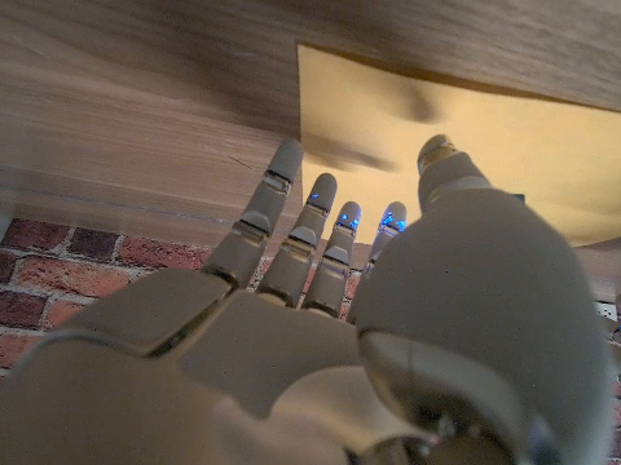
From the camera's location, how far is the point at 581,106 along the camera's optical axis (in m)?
0.12

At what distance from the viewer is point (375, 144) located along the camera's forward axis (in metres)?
0.17

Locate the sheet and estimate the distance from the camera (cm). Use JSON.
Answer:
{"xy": [507, 142], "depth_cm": 14.7}

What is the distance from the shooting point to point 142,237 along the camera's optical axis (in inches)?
24.92

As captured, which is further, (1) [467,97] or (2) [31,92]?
(2) [31,92]

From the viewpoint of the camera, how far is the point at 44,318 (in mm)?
609

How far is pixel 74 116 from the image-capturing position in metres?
0.21

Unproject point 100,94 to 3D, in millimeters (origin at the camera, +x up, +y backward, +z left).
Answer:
(71, -178, 116)

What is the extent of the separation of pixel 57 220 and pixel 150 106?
1.813 ft

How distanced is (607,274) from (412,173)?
42.6 centimetres

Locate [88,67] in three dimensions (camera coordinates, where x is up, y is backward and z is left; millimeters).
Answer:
(74, -157, 107)

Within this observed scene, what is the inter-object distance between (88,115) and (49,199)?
326 mm

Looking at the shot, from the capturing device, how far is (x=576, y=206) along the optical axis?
199 millimetres

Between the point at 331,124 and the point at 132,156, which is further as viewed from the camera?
the point at 132,156

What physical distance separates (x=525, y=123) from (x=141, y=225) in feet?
1.78

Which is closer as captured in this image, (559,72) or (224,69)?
(559,72)

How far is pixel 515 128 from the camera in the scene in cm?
13.6

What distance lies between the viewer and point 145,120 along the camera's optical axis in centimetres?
19.5
